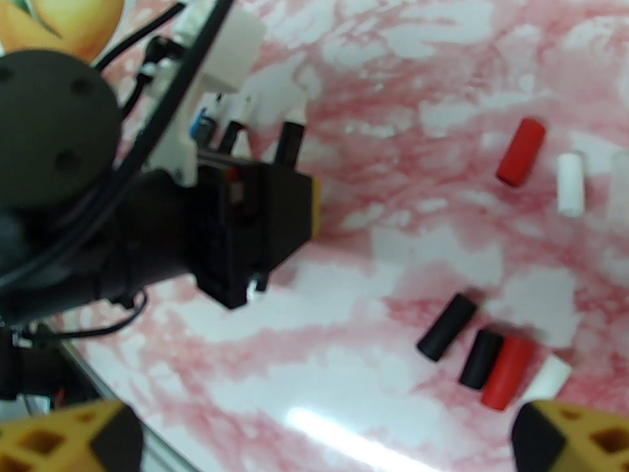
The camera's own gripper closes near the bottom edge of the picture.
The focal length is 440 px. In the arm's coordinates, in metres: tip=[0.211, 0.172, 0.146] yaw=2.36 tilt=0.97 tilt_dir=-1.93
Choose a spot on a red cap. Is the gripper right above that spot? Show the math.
Red cap: at (516, 353)
Spot straight below the gripper: (475, 402)
Error right in the image ≈ 0.026 m
Error up in the image ≈ 0.023 m
Image right, in the arm's axes = (cos(yaw), sin(yaw)) = (cos(2.36), sin(2.36)) = (-0.710, 0.704)
Image up, in the arm's axes = (-sin(yaw), cos(yaw)) = (-0.704, -0.710)
Move = error right · image right + error up · image up = 0.026 · (-0.710, 0.704) + 0.023 · (-0.704, -0.710) = (-0.035, 0.002) m
Goal = tip + move = (0.211, 0.172) + (-0.035, 0.002) = (0.176, 0.174) m
Length of the move = √((-0.035)² + 0.002²) = 0.035 m
Lined up (within 0.02 m)? 0.035 ≥ 0.02, so no
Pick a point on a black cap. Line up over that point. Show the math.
Black cap: at (487, 344)
Spot straight below the gripper: (475, 402)
Error right in the image ≈ 0.010 m
Error up in the image ≈ 0.030 m
Image right, in the arm's axes = (cos(yaw), sin(yaw)) = (cos(2.36), sin(2.36)) = (-0.710, 0.704)
Image up, in the arm's axes = (-sin(yaw), cos(yaw)) = (-0.704, -0.710)
Move = error right · image right + error up · image up = 0.010 · (-0.710, 0.704) + 0.030 · (-0.704, -0.710) = (-0.028, -0.014) m
Goal = tip + move = (0.211, 0.172) + (-0.028, -0.014) = (0.183, 0.158) m
Length of the move = √((-0.028)² + (-0.014)²) = 0.031 m
Lined up to begin with (within 0.02 m)? 0.031 ≥ 0.02, so no
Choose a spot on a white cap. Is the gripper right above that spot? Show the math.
White cap: at (571, 165)
Spot straight below the gripper: (475, 402)
Error right in the image ≈ 0.070 m
Error up in the image ≈ 0.113 m
Image right, in the arm's axes = (cos(yaw), sin(yaw)) = (cos(2.36), sin(2.36)) = (-0.710, 0.704)
Image up, in the arm's axes = (-sin(yaw), cos(yaw)) = (-0.704, -0.710)
Move = error right · image right + error up · image up = 0.070 · (-0.710, 0.704) + 0.113 · (-0.704, -0.710) = (-0.129, -0.031) m
Goal = tip + move = (0.211, 0.172) + (-0.129, -0.031) = (0.082, 0.141) m
Length of the move = √((-0.129)² + (-0.031)²) = 0.133 m
Lined up (within 0.02 m)? 0.133 ≥ 0.02, so no
